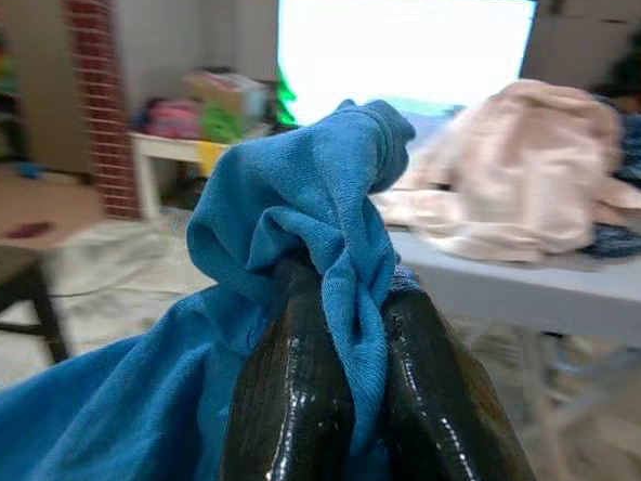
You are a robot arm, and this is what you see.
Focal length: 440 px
Distance (pixel [303, 265], the blue cloth at [292, 194]) (inches) = 0.6
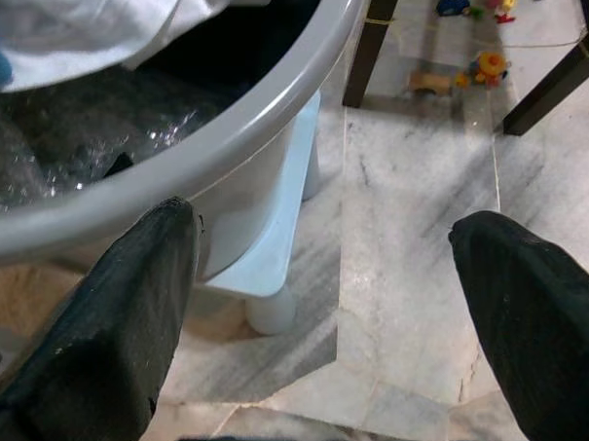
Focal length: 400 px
Distance (pixel [106, 440], the pale blue stool leg at [274, 272]) (inches) = 13.4
